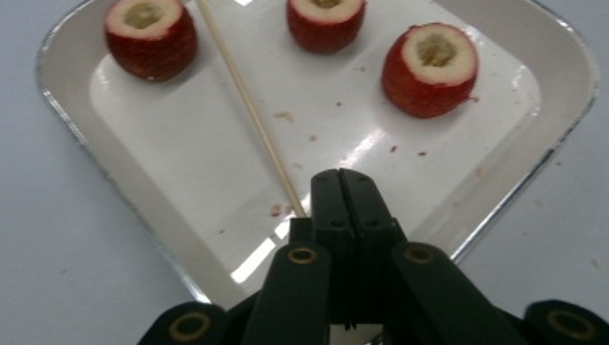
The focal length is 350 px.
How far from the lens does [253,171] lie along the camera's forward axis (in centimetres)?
11.9

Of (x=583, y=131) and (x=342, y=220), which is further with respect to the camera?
(x=583, y=131)

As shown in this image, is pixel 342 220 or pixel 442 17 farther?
pixel 442 17

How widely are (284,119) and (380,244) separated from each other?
6.8 centimetres

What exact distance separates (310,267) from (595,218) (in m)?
0.108

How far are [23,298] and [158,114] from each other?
7.2cm

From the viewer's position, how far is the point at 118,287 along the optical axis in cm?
10.6

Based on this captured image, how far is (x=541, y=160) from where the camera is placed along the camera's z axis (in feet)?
0.341

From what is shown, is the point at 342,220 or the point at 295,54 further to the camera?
the point at 295,54

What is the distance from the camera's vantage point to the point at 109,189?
0.390 ft

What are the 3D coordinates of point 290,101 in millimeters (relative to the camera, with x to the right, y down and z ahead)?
(-5, -26, 130)

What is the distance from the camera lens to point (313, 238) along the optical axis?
76 millimetres

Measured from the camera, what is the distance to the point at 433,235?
0.111 meters

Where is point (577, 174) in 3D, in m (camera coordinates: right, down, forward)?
(0.095, 0.001, 0.123)

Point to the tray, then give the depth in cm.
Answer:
[78,106], 12.4 cm

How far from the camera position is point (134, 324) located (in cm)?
10.2

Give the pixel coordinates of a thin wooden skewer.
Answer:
(246,98)

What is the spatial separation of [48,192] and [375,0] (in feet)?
0.478

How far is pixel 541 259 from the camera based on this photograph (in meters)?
0.111
